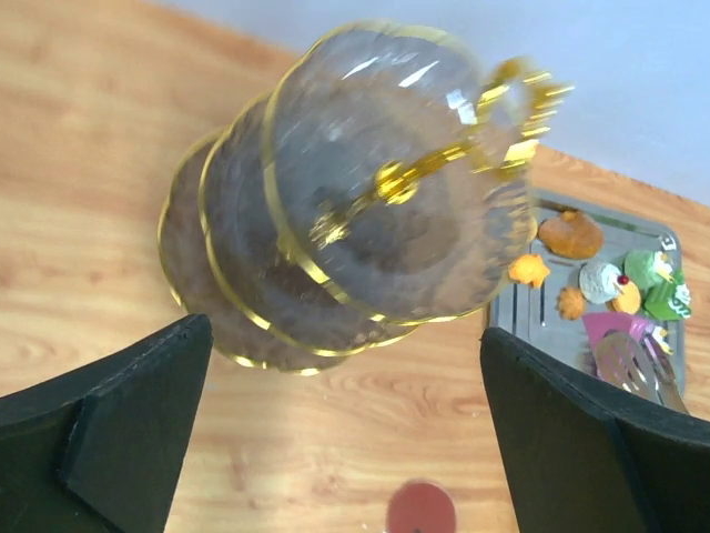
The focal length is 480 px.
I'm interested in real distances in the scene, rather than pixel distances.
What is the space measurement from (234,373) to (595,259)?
19.53 inches

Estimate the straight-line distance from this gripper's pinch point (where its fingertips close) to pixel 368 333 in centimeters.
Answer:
17.4

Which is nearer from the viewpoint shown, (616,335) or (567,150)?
(616,335)

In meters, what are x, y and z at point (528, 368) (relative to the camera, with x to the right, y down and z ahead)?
(0.039, 0.023, 0.109)

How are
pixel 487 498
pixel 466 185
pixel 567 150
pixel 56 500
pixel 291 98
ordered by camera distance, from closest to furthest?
1. pixel 56 500
2. pixel 291 98
3. pixel 466 185
4. pixel 487 498
5. pixel 567 150

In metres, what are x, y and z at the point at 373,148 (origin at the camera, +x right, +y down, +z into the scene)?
(0.010, -0.064, 0.260)

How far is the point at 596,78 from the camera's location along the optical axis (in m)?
0.49

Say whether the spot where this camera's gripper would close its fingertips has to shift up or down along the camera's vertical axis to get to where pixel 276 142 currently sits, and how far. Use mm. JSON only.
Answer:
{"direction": "up", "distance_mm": 80}

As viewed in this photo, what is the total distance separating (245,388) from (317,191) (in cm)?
25.6

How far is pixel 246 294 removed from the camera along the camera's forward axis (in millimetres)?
306

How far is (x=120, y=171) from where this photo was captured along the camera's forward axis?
417 millimetres

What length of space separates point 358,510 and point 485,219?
1.107 ft

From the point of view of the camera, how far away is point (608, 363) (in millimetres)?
469

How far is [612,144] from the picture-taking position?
24.42 inches

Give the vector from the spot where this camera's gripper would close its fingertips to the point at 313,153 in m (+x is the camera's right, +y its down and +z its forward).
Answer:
(-0.018, -0.077, 0.096)

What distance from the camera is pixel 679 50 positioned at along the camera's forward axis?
17.32 inches

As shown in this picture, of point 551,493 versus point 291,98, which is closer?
point 551,493

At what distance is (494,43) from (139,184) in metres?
0.35

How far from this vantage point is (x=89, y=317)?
392 mm

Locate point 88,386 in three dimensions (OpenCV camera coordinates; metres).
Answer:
(-0.049, 0.022, 0.086)

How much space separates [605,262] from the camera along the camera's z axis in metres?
0.66

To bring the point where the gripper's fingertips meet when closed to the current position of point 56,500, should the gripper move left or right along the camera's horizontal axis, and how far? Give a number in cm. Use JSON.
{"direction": "left", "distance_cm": 4.2}

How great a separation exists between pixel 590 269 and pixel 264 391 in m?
0.44

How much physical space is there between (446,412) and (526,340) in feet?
0.47

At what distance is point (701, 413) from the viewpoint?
0.70 meters

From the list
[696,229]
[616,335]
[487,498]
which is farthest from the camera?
[696,229]

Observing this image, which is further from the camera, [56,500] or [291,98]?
[291,98]
